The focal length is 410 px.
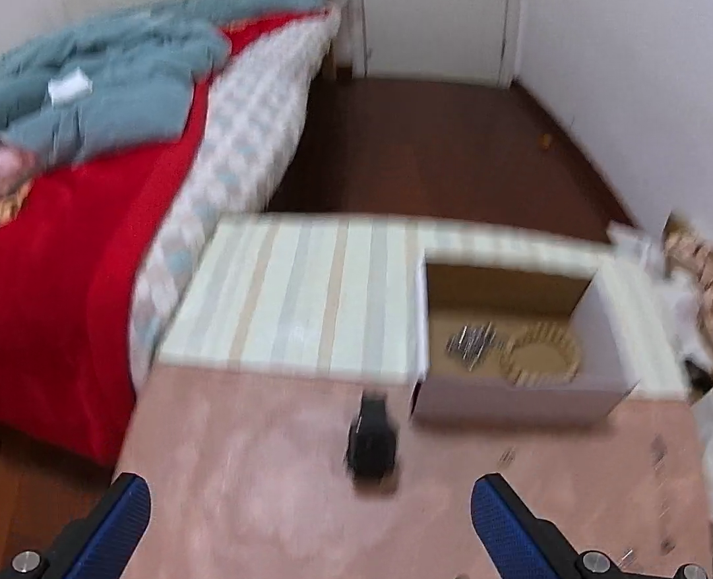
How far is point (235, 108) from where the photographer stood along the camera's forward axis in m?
0.678

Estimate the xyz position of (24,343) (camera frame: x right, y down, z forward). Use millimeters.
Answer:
(-388, 46, 355)

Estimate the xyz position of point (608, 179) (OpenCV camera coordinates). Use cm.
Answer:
(97.6, -46.3, 131.2)

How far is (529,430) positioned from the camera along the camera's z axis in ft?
1.010

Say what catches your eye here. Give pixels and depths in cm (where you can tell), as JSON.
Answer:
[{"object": "box", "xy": [516, 400], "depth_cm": 28.6}, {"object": "pink mat", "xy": [240, 506], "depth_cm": 26.3}, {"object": "red bed", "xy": [8, 281], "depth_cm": 36.6}, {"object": "tangled silver chain", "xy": [469, 345]}, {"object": "striped cloth", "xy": [307, 294], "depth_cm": 40.6}, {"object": "black watch", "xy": [372, 444], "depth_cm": 25.6}]

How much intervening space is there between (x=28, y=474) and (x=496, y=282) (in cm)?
102.7

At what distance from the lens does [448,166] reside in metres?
1.436

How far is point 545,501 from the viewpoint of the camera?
26.6 centimetres

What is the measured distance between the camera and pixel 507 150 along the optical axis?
5.123 ft

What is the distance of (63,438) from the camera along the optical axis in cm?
44.9

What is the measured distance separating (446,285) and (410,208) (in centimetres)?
91.6

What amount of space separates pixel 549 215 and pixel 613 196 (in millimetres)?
327

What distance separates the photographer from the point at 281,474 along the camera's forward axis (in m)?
0.282

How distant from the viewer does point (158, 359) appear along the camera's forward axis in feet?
1.159

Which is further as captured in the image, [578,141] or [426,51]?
[426,51]

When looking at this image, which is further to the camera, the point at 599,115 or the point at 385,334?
the point at 599,115

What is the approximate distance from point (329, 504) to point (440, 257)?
0.222 meters

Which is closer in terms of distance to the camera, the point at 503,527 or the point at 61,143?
the point at 503,527
